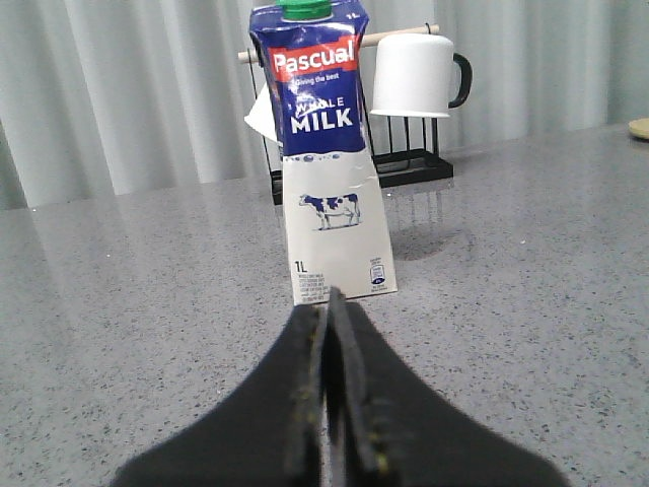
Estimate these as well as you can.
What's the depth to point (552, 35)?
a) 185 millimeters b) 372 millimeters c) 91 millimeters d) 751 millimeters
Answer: d)
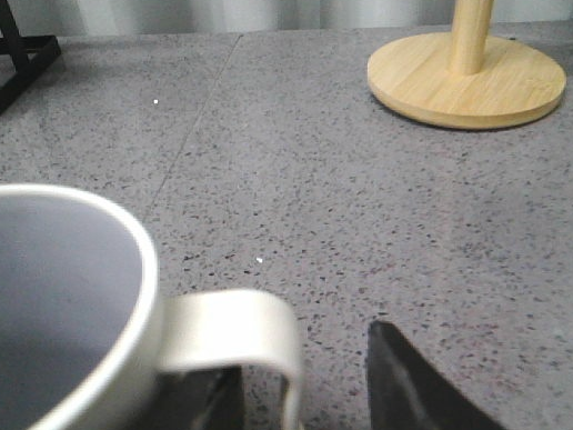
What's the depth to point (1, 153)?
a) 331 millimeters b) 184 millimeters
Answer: a)
